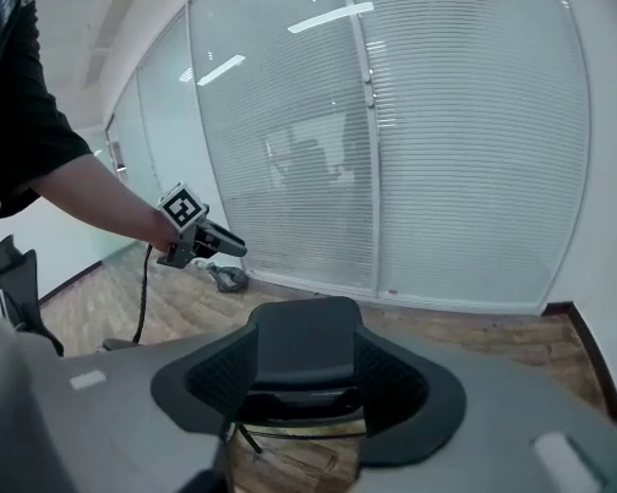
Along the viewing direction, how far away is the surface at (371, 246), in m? Approximately 1.016 m.
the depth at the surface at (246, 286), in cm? Estimated at 150.0 cm.
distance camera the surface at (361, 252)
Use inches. The camera is 41.9 in from the surface at (361, 252).
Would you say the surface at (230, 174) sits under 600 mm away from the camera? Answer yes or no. no
